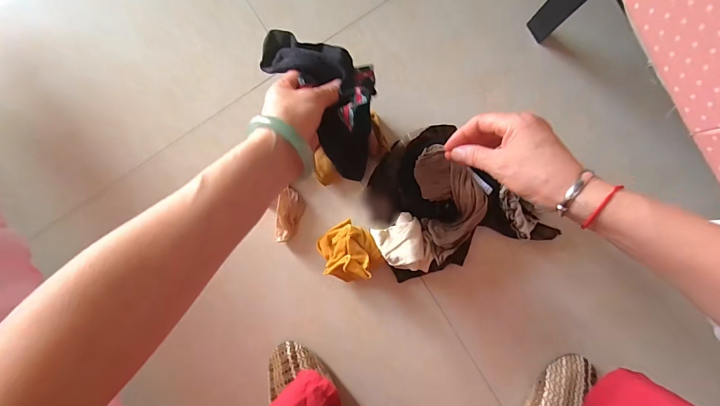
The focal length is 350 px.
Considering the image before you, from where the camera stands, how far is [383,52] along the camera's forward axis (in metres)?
0.465

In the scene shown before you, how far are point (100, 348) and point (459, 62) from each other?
1.556 feet

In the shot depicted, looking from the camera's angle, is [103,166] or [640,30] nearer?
[640,30]

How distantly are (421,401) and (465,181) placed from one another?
1.057 ft

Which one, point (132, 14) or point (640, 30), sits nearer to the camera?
point (640, 30)

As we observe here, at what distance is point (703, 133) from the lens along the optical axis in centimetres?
29.5

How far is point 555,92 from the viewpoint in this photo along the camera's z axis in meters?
0.454

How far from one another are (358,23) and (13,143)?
50.8 cm

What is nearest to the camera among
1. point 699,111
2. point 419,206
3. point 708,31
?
point 708,31

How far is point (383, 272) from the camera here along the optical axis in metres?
0.468

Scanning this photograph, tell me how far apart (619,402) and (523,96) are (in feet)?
1.198

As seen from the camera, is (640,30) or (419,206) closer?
(640,30)

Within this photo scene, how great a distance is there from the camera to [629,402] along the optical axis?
0.341m

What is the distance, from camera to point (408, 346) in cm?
48.3

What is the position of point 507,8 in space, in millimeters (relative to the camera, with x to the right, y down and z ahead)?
(190, -251, 445)

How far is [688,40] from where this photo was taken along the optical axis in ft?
0.886

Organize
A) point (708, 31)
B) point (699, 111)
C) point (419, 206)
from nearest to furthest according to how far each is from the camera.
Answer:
point (708, 31) → point (699, 111) → point (419, 206)

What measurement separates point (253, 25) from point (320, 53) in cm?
17.2

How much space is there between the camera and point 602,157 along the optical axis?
1.491ft

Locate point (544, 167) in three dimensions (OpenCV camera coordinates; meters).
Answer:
(0.152, -0.029, 0.284)

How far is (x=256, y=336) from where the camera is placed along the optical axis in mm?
505

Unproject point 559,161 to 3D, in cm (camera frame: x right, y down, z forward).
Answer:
(16.3, -3.4, 28.3)

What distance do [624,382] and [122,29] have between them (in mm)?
752
